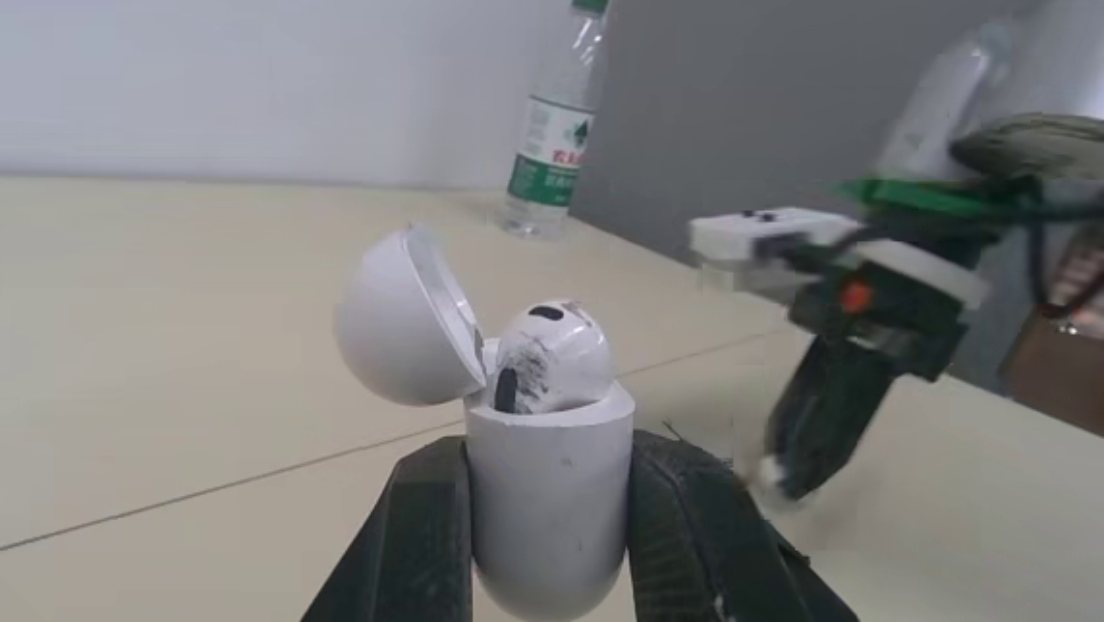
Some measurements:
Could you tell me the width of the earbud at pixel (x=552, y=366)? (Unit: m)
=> 0.013 metres
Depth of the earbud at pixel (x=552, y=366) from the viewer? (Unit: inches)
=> 3.3 inches
